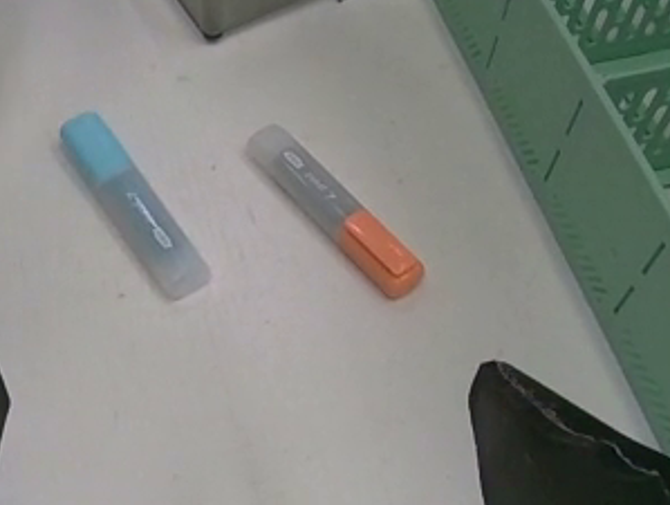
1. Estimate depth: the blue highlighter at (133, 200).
roughly 43.4 cm
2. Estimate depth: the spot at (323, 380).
roughly 40.7 cm
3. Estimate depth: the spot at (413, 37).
roughly 53.5 cm
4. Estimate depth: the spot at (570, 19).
roughly 51.0 cm
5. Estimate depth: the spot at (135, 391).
roughly 39.5 cm
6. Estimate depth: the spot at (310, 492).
roughly 37.7 cm
